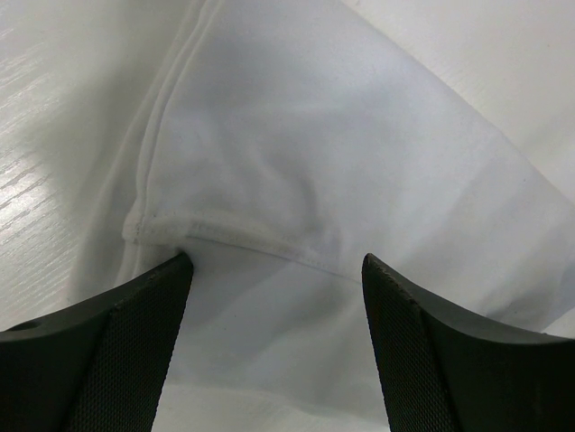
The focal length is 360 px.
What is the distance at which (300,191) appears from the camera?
156 millimetres

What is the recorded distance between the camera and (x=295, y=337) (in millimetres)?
184

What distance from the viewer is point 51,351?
2.49 inches

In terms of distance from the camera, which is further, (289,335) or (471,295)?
(471,295)

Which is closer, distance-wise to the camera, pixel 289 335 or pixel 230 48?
pixel 230 48

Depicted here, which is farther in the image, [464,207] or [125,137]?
[464,207]

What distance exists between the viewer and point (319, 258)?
16.9 centimetres

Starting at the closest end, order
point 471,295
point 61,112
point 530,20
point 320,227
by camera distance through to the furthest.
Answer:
point 61,112 < point 320,227 < point 530,20 < point 471,295

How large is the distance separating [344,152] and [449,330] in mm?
105

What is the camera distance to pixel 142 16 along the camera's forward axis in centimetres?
12.0

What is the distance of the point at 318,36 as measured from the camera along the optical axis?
143 millimetres

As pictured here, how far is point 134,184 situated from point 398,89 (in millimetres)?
124

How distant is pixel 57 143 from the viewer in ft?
0.40

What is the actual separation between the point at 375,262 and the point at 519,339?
70 mm

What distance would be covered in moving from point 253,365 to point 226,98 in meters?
0.13

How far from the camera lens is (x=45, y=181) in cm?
12.3

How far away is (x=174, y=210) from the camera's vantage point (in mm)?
135

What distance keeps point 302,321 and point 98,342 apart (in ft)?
0.39

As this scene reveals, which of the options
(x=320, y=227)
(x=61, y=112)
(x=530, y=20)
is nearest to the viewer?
(x=61, y=112)

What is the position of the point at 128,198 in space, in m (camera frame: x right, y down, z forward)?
(-0.060, -0.007, 0.133)

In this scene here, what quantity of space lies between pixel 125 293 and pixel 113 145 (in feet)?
0.19

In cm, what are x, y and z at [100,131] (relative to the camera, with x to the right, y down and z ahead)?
(-6.6, -3.0, 12.5)

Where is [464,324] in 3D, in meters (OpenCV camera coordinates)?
(0.038, 0.024, 0.076)
